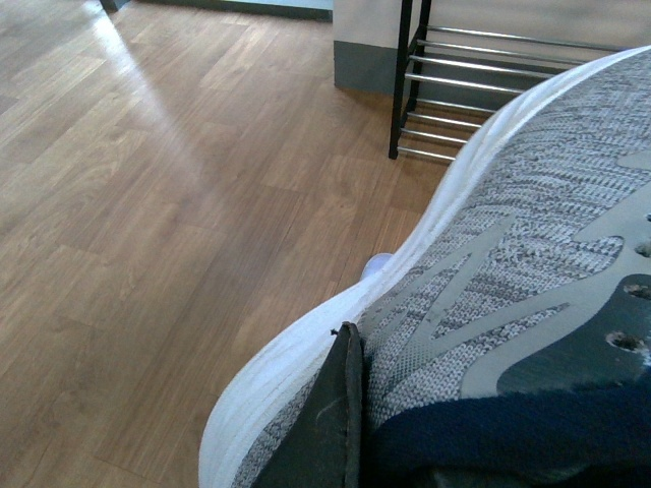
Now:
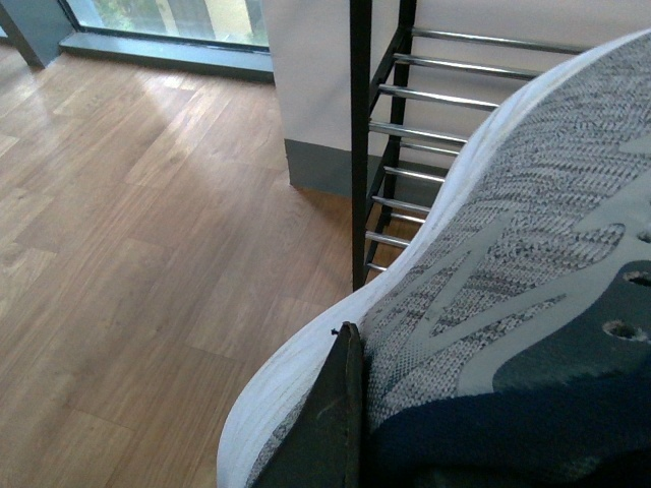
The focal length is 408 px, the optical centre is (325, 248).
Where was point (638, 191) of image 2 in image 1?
moved
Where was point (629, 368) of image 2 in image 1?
on the gripper
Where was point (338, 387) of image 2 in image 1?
on the gripper
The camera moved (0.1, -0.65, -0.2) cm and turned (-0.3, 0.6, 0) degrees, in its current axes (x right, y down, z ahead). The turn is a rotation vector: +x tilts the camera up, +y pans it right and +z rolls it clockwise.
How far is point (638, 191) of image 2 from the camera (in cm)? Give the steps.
Same point in image 1: it moved, so can't triangulate
Depth ≈ 8.3 cm
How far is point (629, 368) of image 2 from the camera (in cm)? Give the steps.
Same point in image 1: it moves with the camera, so can't triangulate
Depth ≈ 6.2 cm
